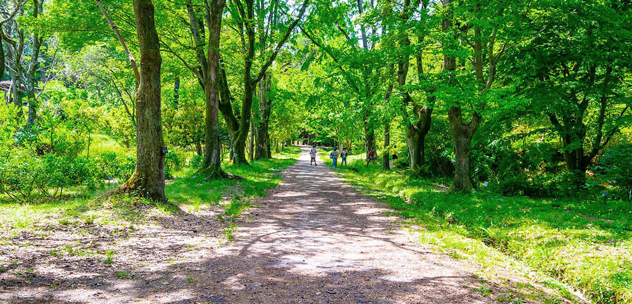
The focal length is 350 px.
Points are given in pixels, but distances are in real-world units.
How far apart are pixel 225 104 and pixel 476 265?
1414cm

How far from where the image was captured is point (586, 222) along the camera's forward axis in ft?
23.5

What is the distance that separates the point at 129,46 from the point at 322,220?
11814mm

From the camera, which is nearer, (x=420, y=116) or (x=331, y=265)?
(x=331, y=265)

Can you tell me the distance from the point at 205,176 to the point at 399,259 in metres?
9.59

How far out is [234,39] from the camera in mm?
18516

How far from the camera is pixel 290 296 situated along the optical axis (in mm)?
3861

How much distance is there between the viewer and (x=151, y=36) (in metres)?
8.06

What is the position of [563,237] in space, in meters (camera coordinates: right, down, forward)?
(4.30, 1.49, 6.06)

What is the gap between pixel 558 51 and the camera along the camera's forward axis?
10.7 metres

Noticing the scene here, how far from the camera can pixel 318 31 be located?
16.3 m

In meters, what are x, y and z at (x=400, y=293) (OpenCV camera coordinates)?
(0.98, 1.64, 4.03)

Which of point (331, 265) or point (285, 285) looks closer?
point (285, 285)

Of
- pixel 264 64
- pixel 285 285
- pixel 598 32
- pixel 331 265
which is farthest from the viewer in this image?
pixel 264 64

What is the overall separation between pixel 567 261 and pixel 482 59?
31.0 feet

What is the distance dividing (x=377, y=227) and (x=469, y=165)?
5.36 m

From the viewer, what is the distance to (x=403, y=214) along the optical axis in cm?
920

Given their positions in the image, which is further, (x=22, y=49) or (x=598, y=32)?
(x=22, y=49)

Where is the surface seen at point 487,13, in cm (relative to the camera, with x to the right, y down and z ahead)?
(450, -363, 912)

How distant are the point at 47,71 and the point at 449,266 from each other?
2591 cm

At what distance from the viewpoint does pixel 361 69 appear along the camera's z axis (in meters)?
13.7

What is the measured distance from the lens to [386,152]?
66.2 ft

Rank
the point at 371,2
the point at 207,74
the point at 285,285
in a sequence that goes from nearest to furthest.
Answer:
the point at 285,285 → the point at 207,74 → the point at 371,2
